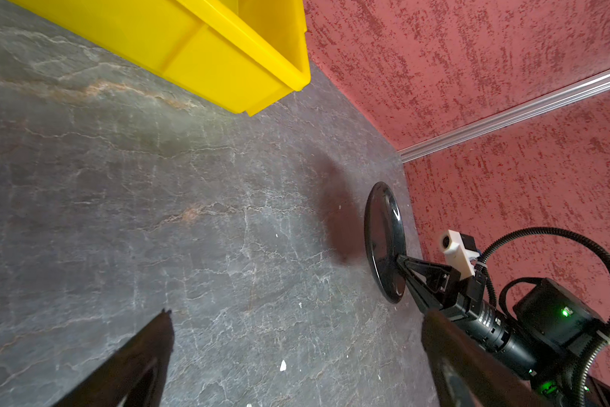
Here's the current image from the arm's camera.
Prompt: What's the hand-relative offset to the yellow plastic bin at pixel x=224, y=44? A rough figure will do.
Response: Left by 6 cm, up by 9 cm, forward by 16 cm.

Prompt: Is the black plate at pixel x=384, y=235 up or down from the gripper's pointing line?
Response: Down.

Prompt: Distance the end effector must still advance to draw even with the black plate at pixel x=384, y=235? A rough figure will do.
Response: 24 cm.

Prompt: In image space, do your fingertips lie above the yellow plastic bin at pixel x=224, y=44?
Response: No.

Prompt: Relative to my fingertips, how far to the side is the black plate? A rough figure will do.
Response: Right by 13 cm.

